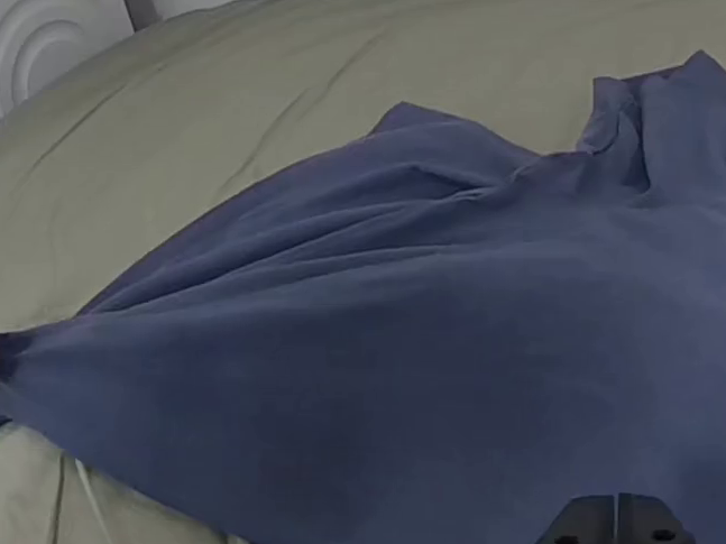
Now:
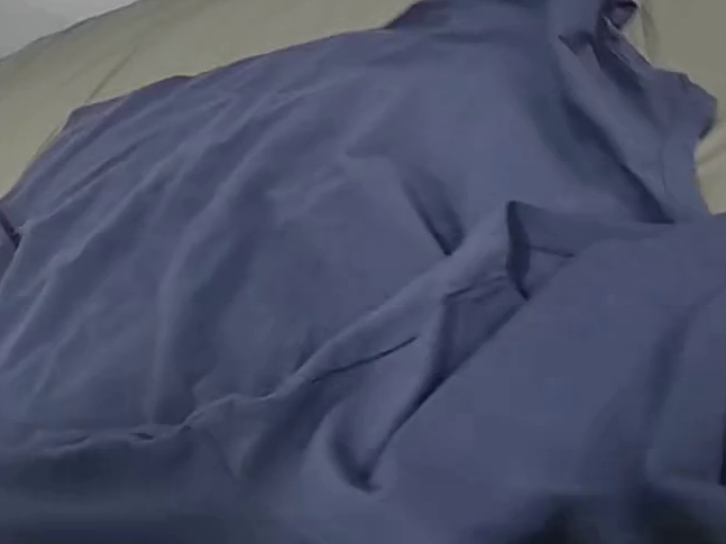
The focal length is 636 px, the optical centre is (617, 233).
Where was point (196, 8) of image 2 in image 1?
[448, 7]
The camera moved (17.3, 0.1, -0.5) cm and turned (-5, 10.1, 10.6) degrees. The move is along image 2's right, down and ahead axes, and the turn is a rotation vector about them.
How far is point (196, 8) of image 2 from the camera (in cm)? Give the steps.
Same point in image 1: (448, 7)
Lens distortion: too large to triangulate
Depth ≈ 76.9 cm
